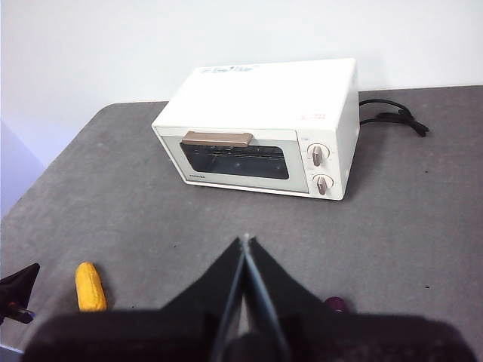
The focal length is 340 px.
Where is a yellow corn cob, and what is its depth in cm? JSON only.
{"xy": [90, 286], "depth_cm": 64.6}
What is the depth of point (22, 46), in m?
1.118
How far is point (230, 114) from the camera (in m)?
0.621
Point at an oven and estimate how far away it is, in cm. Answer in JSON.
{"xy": [256, 105], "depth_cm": 61.7}
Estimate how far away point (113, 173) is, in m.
0.927
